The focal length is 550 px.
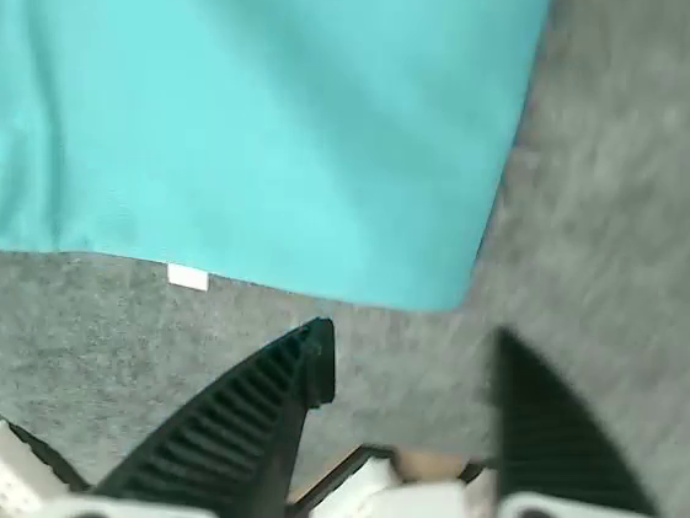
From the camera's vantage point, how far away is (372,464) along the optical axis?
264 millimetres

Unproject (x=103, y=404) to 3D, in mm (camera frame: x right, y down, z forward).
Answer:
(-107, 65, 256)

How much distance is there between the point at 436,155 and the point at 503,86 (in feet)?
0.104

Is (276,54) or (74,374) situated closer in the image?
(276,54)

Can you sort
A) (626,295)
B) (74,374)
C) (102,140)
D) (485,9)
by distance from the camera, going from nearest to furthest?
(485,9), (102,140), (626,295), (74,374)

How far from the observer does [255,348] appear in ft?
0.777

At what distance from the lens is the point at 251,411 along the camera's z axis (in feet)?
0.333

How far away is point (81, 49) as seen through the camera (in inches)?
7.08

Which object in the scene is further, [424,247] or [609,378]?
[609,378]

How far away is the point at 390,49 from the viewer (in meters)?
0.176

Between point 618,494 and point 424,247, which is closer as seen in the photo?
point 618,494

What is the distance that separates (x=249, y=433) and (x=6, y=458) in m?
0.216

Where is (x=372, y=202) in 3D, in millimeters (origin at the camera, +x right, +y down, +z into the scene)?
(10, -21, 202)

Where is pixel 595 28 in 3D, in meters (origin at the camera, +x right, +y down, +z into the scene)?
(0.079, -0.072, 0.170)

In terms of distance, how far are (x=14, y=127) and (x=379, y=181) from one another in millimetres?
126

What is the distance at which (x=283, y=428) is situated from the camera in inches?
4.01

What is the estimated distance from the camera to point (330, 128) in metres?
0.189

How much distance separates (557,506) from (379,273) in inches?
5.74

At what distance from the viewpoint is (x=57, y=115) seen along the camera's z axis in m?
0.191

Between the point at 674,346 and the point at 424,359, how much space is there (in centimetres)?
10.4

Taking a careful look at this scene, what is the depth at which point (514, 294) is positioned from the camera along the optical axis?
8.56 inches

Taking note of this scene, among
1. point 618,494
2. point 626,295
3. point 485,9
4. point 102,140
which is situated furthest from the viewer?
point 626,295

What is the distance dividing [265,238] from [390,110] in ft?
0.220
